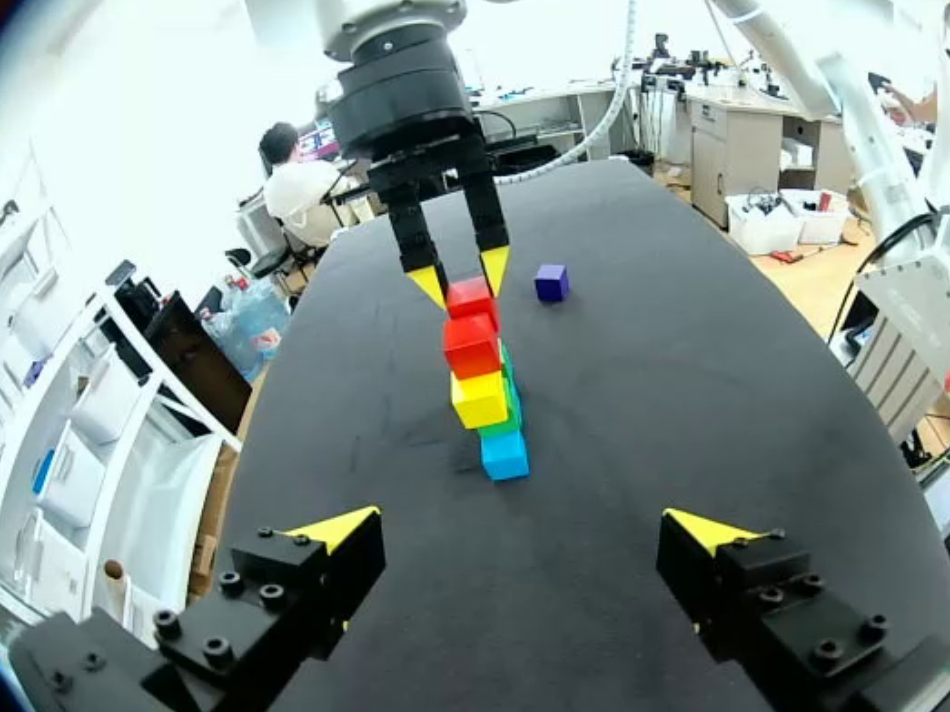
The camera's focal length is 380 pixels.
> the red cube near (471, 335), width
3.5cm
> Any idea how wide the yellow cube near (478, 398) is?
3.4cm
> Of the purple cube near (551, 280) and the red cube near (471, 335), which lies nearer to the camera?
The red cube
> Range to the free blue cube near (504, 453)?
27.9cm
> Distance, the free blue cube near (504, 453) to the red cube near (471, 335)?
9.3cm
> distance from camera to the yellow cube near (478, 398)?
24.4cm
